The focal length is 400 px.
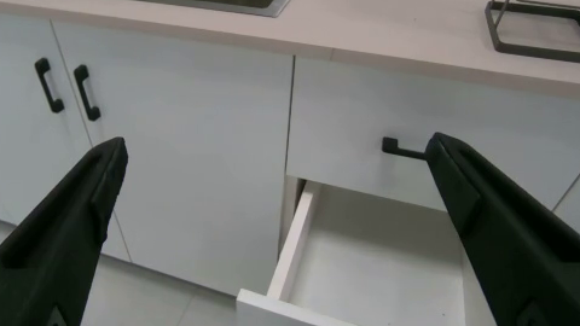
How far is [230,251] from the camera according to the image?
2.632 ft

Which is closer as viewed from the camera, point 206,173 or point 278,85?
point 278,85

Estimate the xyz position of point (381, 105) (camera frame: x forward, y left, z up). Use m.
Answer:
(0.530, -0.117, 0.074)

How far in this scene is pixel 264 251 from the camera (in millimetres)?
774

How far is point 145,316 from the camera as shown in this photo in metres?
0.95

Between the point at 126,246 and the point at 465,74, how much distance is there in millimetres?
785

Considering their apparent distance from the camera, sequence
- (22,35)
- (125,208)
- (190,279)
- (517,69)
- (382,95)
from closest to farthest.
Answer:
(517,69), (382,95), (22,35), (125,208), (190,279)

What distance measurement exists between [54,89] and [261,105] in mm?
374

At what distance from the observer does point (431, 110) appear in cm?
51.9

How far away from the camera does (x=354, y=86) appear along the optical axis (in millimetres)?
521

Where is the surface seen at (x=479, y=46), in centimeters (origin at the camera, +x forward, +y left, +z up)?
(50.9, -22.8, 14.1)

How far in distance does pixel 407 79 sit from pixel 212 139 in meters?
0.31

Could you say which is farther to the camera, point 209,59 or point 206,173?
point 206,173

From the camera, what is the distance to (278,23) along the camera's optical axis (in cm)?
53.3

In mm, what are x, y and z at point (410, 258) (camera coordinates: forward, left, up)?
(749, -219, -178)

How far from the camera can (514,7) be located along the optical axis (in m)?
0.60

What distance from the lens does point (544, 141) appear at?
0.51 meters

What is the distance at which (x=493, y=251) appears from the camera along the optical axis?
0.10m

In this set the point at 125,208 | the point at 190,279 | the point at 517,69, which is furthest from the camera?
the point at 190,279

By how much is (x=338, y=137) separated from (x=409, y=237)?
31.7cm

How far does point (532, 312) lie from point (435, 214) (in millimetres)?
777

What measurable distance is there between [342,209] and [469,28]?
0.40 m

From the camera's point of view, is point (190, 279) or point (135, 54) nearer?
point (135, 54)
